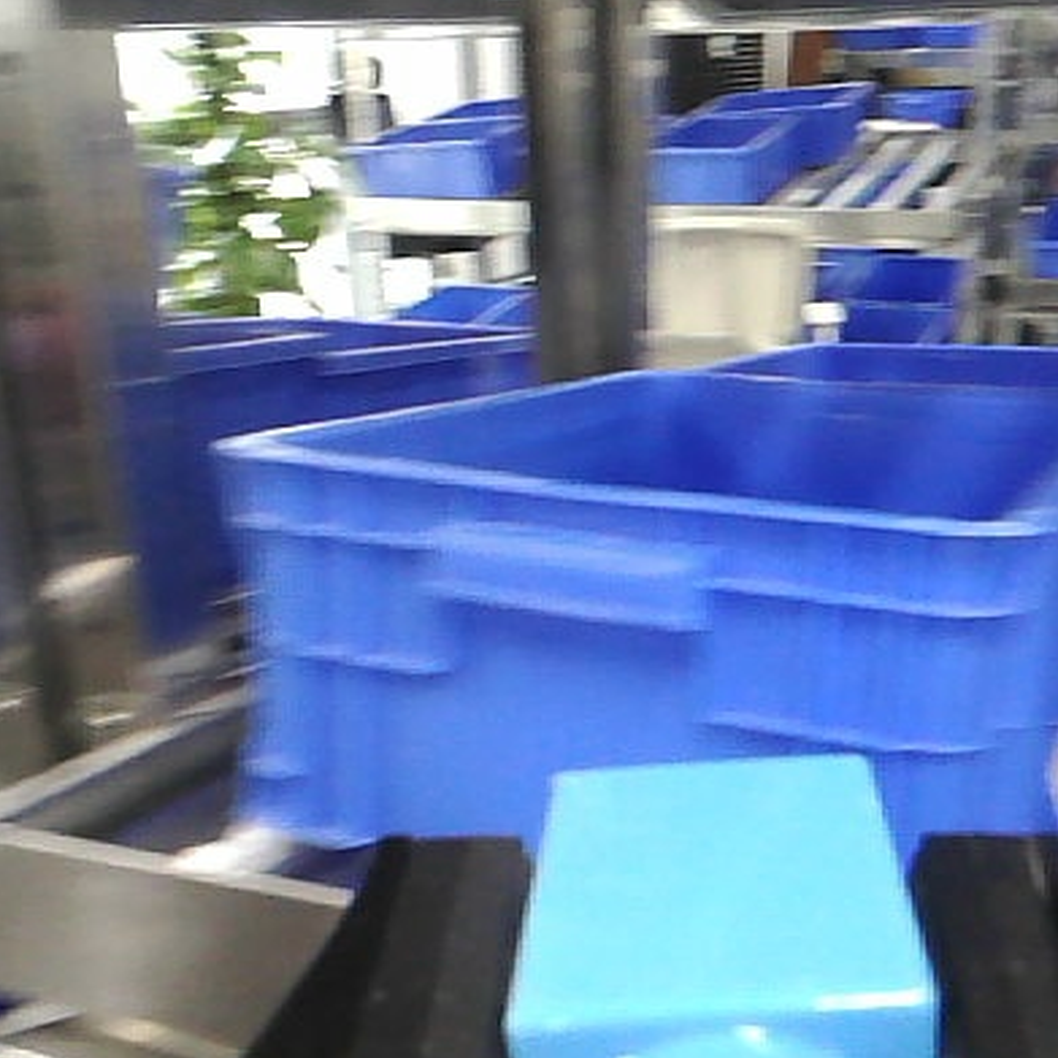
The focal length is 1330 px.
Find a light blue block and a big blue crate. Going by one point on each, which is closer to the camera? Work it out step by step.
Light blue block: pixel (723, 1021), depth ≈ 9.4 cm
Big blue crate: pixel (664, 566), depth ≈ 46.4 cm
Compare the depths: 9.4 < 46.4
Answer: light blue block
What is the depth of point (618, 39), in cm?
94.1
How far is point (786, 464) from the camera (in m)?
0.87
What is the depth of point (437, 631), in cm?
51.6
